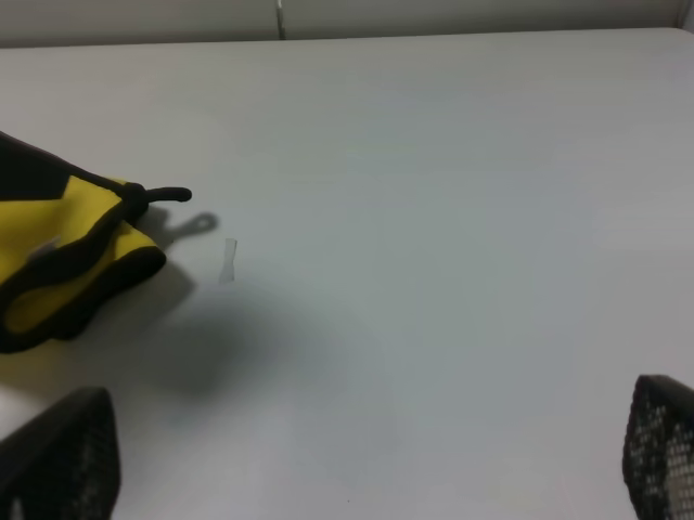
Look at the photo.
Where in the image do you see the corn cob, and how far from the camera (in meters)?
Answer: This image doesn't seem to have a corn cob in it.
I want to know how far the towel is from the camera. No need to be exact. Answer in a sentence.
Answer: The z-distance from the camera to the towel is 0.37 meters.
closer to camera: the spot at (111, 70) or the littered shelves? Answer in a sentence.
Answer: I don't see the littered shelves anywhere in the frame.
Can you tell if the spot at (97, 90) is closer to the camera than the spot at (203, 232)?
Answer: No.
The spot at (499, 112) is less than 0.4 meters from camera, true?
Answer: No.
